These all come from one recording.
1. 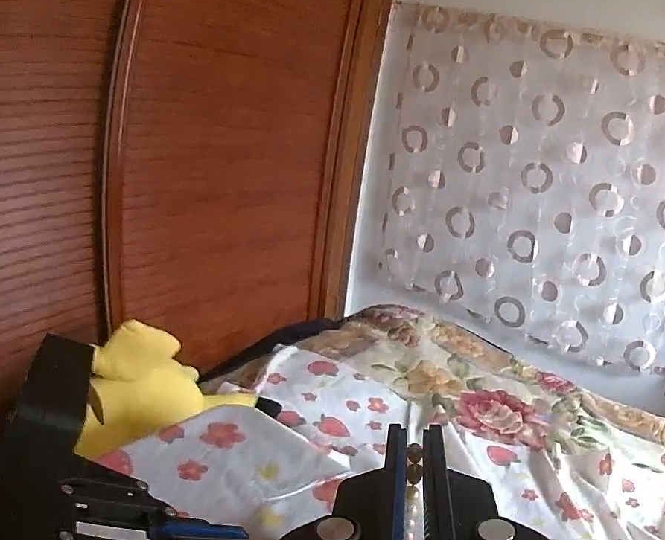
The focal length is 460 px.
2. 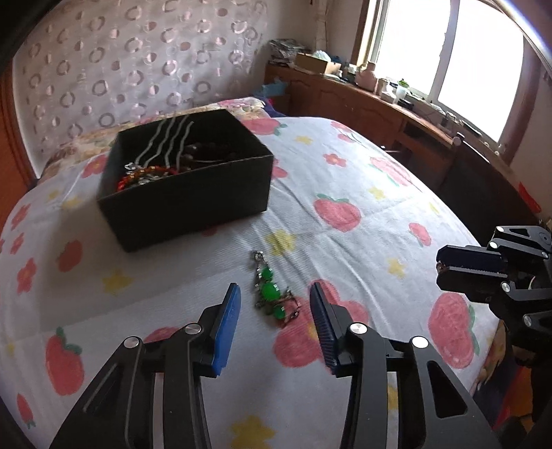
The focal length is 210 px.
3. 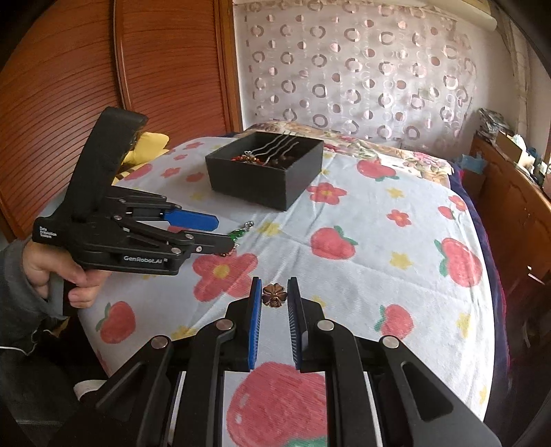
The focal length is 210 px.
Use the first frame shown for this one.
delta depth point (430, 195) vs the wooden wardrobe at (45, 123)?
About 1.49 m
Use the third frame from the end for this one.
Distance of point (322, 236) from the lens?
About 1.44 m
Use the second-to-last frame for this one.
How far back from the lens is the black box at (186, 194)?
About 0.13 m
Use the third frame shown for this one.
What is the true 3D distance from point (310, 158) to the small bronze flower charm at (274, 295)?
About 0.21 m
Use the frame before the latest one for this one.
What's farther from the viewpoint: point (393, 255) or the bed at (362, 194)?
The bed at (362, 194)
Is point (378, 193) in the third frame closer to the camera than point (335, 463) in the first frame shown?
Yes
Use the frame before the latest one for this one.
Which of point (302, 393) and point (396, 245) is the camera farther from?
Point (396, 245)
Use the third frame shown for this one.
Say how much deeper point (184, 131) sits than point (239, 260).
About 0.79 m
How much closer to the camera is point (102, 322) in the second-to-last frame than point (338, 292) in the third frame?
0.08 m
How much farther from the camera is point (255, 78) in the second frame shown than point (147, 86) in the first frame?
0.92 m
